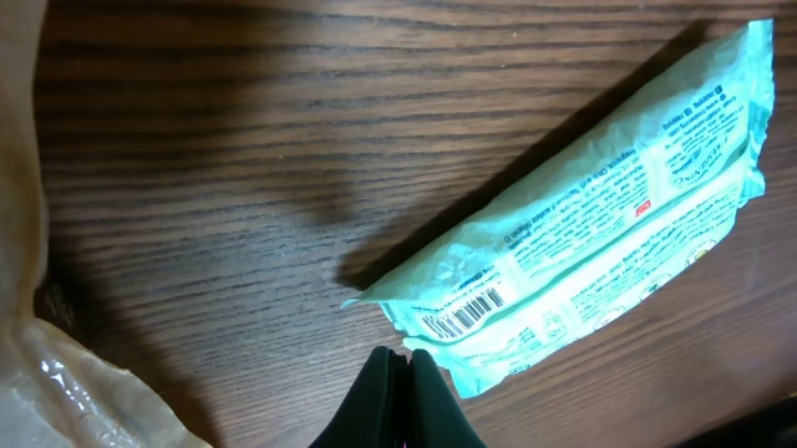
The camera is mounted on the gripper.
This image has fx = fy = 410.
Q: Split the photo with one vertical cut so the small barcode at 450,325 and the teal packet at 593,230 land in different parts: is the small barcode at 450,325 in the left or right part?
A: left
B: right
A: A
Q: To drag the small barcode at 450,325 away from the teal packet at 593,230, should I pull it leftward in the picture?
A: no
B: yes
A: B
